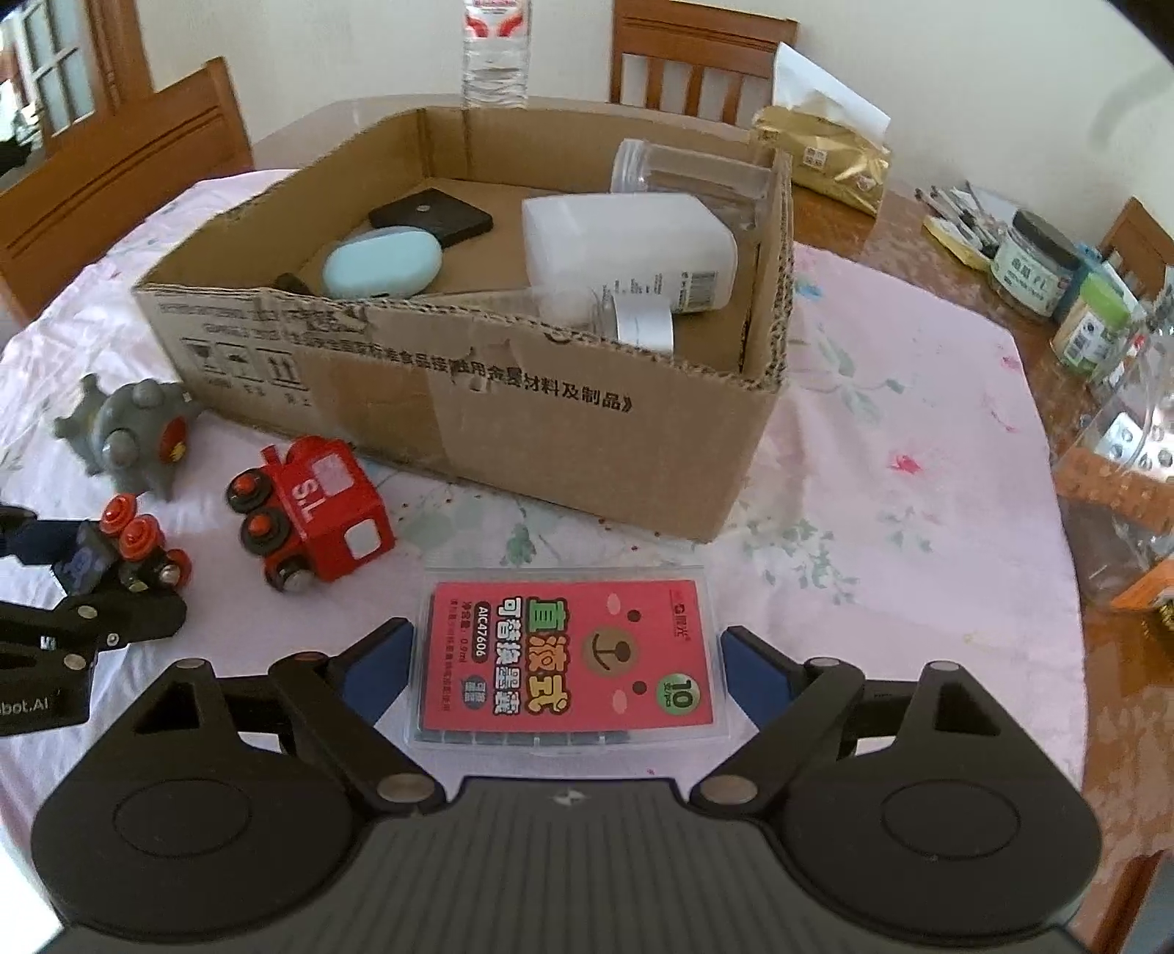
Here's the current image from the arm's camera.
With pixel columns counted from the left edge, is the centre column minus the gold packet @ <833, 160>'s column negative or positive?
1: negative
2: positive
1
Which direction, left or right, must x grow across the image so that the gold packet @ <833, 160> gets a larger x than the red label @ <593, 654>?
1: left
2: right
2
Pulled directly away from the camera, would the red label @ <593, 654> lead the way ahead of the gold packet @ <833, 160>?
1: yes
2: no
2
Should the camera swing left or right to bring the pink floral cloth @ <894, 534> toward the centre of the view?
1: left
2: right
2
